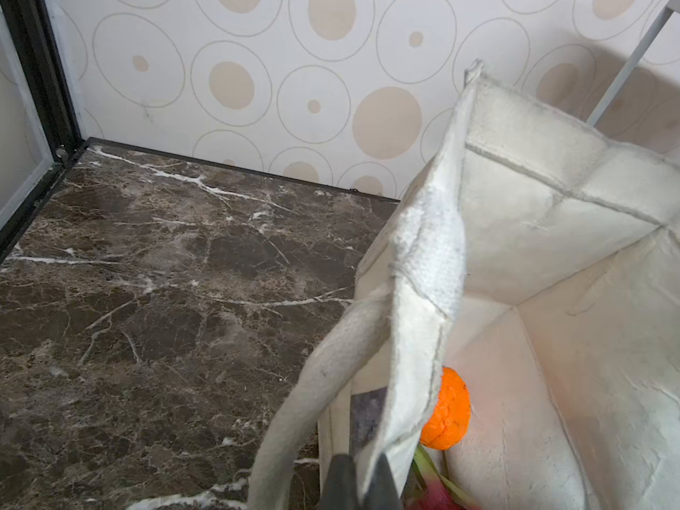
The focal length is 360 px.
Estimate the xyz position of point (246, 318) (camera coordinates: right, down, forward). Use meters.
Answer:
(-0.097, 0.063, 0.383)

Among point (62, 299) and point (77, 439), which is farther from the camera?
point (62, 299)

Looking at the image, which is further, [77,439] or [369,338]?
[77,439]

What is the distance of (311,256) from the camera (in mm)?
465

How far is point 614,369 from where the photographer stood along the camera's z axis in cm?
22.8

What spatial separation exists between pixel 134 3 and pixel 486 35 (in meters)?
0.430

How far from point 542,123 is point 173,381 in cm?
33.0

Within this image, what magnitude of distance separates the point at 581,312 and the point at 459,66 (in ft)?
1.247

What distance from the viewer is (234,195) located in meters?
0.503

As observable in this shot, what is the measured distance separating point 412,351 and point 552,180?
0.135 metres

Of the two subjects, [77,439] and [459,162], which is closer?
[459,162]

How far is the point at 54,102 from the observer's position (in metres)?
0.476

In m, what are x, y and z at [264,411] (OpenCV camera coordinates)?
(-0.067, 0.131, 0.325)

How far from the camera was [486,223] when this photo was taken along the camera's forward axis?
20.2cm

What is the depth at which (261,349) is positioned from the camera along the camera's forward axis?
36.4 centimetres

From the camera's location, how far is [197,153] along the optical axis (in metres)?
0.563

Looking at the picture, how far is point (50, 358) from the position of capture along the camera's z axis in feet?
1.030

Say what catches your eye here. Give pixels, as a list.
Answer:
- handle [292,425]
